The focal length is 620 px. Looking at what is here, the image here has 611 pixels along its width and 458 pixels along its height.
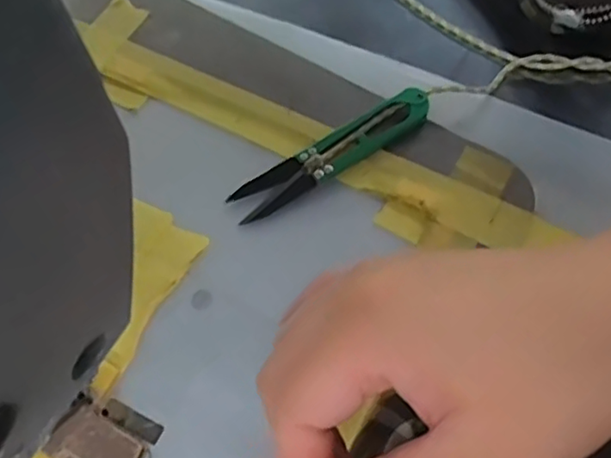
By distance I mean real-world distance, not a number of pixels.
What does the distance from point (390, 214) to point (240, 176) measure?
0.07m

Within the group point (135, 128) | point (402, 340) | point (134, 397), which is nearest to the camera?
point (402, 340)

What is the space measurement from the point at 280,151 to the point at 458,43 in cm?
11.6

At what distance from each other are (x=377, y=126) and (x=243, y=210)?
7.7cm

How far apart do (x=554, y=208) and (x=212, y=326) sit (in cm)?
16.1

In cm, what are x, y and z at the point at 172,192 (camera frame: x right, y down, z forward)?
(-6.3, -1.7, 29.6)

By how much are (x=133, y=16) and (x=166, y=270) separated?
158 millimetres

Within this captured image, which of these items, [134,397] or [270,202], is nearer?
[134,397]

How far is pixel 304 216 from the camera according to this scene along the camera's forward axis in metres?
0.28

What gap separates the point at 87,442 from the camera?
9.35 inches

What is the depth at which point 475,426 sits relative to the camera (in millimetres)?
158

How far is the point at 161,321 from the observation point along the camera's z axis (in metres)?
0.27

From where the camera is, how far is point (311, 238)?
11.01 inches

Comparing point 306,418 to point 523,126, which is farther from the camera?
point 523,126

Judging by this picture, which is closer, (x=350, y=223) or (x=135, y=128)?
(x=350, y=223)

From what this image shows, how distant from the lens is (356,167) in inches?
11.57

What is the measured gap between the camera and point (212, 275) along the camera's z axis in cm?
27.5

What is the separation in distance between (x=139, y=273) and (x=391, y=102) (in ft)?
0.47

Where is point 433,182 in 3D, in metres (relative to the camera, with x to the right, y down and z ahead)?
(0.059, -0.021, 0.289)

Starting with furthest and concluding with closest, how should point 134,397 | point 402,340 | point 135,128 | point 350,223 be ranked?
point 135,128 → point 350,223 → point 134,397 → point 402,340

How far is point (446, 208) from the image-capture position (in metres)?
0.28

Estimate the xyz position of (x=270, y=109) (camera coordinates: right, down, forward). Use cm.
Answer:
(-1.7, -6.0, 31.4)

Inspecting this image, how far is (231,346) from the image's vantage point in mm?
262
